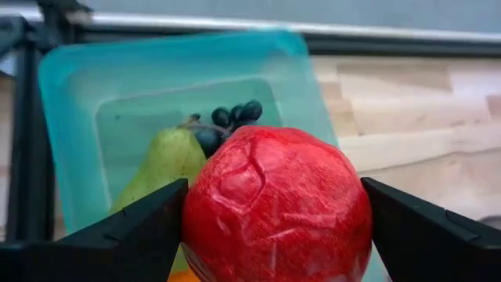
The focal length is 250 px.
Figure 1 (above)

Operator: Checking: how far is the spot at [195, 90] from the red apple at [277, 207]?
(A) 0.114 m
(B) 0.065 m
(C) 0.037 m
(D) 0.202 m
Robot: D
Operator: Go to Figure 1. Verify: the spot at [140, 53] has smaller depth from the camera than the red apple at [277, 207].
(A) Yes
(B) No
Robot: B
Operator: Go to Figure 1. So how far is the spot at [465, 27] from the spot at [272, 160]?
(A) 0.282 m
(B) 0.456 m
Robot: B
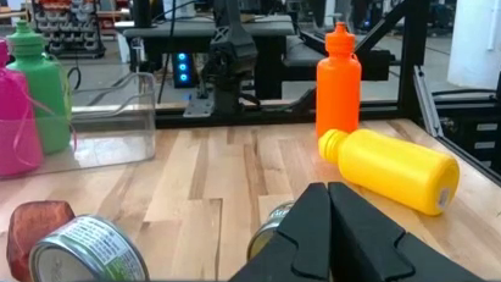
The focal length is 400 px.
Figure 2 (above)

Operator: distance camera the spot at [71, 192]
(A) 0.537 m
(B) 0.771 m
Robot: A
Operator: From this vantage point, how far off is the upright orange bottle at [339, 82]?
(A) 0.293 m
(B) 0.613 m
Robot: B
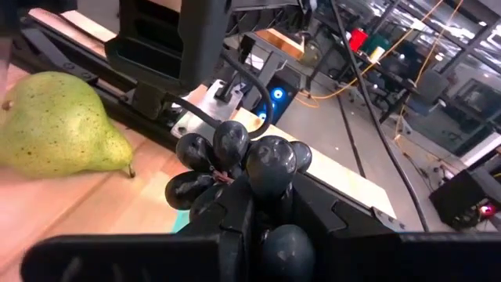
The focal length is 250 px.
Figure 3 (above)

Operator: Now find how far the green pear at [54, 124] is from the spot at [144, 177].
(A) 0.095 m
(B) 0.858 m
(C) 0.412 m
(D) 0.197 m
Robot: A
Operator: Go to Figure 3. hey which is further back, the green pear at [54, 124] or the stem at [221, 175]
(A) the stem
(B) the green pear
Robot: B
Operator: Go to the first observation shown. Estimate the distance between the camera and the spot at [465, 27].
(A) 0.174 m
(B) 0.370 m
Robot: B
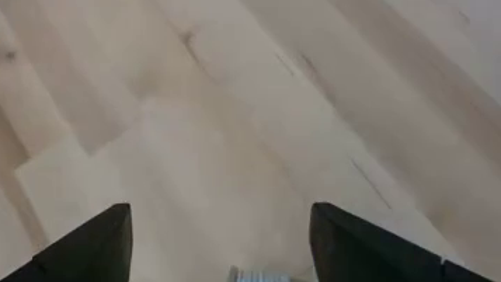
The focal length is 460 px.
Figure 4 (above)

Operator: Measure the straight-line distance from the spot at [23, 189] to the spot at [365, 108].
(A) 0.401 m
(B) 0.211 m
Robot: B
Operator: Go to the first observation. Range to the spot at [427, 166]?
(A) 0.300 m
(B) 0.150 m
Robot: A
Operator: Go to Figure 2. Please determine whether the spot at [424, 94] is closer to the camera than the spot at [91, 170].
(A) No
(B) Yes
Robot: A
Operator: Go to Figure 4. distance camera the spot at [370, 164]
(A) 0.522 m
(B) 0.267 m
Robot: B
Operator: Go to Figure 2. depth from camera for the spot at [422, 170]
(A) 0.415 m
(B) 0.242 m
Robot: A
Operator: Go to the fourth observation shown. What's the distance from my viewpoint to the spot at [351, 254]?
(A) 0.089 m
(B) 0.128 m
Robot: A
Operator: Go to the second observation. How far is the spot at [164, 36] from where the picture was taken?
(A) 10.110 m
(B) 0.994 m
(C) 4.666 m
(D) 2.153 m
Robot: B
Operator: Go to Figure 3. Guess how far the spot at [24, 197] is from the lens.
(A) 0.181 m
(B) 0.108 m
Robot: A
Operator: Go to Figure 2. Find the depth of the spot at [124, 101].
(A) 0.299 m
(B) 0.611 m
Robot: B
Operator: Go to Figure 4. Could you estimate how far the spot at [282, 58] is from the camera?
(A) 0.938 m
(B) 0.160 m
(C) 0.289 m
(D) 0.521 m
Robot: C
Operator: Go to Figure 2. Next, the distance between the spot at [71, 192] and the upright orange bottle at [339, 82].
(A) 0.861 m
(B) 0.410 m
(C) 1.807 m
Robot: B
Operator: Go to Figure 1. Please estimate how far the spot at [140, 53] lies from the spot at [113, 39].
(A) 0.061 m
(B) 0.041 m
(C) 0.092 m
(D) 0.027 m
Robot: A
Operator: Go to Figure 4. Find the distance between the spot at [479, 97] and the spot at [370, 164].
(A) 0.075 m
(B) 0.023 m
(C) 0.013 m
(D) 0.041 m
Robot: A
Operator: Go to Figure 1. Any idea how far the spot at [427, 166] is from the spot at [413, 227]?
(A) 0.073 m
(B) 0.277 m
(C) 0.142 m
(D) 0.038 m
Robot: B
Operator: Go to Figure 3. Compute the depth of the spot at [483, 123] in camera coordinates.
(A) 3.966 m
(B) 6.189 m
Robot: A
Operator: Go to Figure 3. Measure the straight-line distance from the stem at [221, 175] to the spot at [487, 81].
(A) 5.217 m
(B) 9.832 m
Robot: A
